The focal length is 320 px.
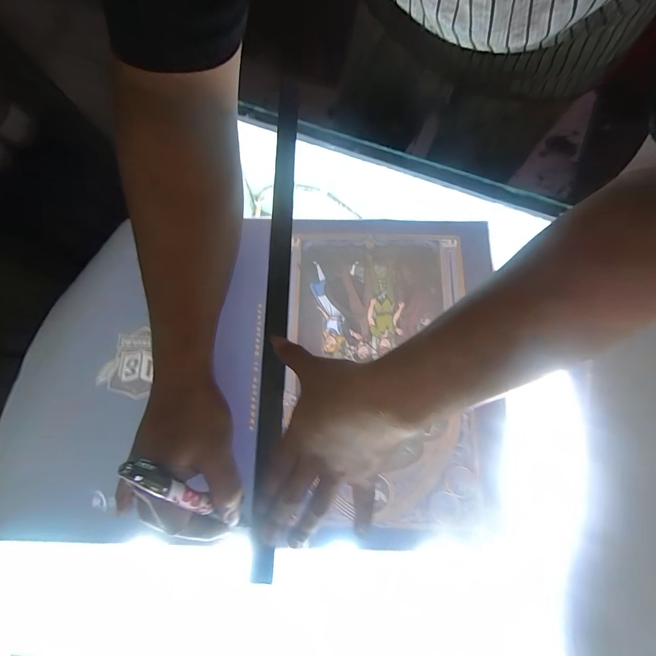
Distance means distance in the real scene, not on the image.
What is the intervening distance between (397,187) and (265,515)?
1.378 feet

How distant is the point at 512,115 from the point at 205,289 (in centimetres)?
46.6

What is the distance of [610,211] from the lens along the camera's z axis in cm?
18.0

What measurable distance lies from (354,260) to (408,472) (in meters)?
0.21

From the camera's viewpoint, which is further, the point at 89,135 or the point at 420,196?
the point at 89,135

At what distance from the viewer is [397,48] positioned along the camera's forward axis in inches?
18.08

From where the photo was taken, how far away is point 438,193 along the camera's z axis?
0.42 metres

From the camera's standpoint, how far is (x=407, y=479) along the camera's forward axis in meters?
0.28

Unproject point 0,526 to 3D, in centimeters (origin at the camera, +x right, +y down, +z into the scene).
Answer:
(-30.0, 18.2, 28.9)

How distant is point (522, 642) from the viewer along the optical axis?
292 mm

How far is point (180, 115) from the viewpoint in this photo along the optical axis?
0.22 m

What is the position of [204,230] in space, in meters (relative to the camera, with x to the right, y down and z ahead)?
(-0.097, -0.077, 0.248)

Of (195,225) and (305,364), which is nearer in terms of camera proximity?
(195,225)

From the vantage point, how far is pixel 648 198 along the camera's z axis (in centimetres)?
16.6

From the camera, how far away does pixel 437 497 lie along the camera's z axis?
28.0 cm

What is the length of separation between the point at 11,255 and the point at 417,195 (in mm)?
868

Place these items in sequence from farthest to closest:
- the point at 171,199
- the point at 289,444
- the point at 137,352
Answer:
the point at 137,352 > the point at 289,444 > the point at 171,199

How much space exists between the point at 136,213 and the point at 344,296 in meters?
0.19

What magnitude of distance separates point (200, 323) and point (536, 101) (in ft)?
1.61

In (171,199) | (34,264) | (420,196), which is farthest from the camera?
(34,264)

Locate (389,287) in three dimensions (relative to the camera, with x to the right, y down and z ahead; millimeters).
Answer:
(64, -42, 324)

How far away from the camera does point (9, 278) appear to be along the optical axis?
0.71m

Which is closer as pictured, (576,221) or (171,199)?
(576,221)
